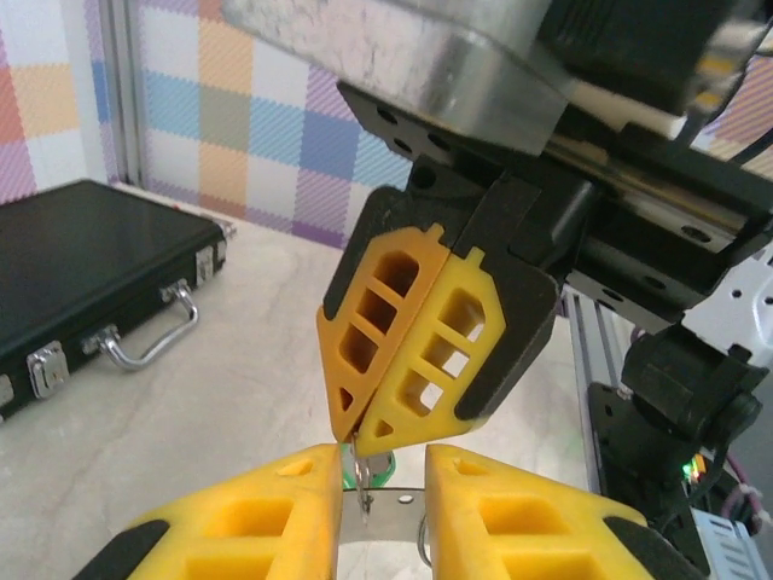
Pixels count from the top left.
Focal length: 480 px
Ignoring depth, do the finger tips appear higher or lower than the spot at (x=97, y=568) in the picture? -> The finger tips are higher in the picture.
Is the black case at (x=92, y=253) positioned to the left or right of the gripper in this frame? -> left
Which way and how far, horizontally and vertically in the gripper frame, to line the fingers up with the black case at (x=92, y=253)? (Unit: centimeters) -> It's 27.1 centimeters left and 8.9 centimeters down in the gripper's frame.
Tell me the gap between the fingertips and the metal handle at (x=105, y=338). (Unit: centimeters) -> The metal handle at (x=105, y=338) is 38.7 centimeters away.
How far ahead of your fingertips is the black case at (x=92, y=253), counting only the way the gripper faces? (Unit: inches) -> That'd be 13.7 inches.
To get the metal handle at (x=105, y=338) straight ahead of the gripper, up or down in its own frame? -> Shift down.
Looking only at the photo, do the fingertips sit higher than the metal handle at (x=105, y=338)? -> No.
